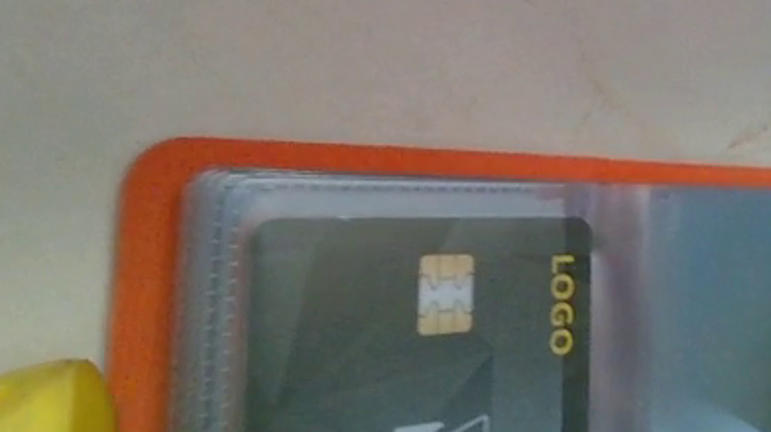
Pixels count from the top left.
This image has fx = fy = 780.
Input: In the approach direction, what's the distance between the fingertips and the credit card?
Output: 11 mm or so.
Input: To grab the credit card, do I steer left or right?
Output: I'm going with left.
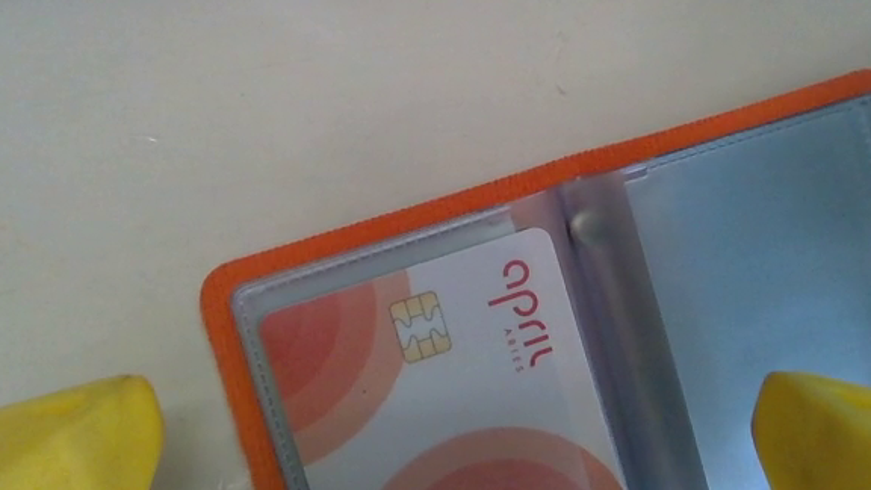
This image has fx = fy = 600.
Input: In the approach direction, what's the distance between the fingertips and the card holder near column 725, row 259?
Output: 28 mm or so.
Input: To grab the card holder near column 725, row 259, do I steer left or right?
Output: I'm going with right.
